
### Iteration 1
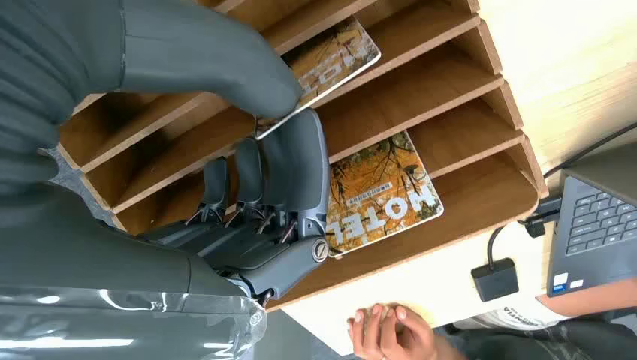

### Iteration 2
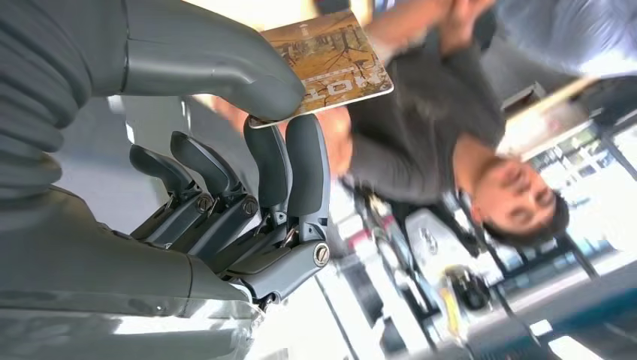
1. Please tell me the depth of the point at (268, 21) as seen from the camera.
about 54.1 cm
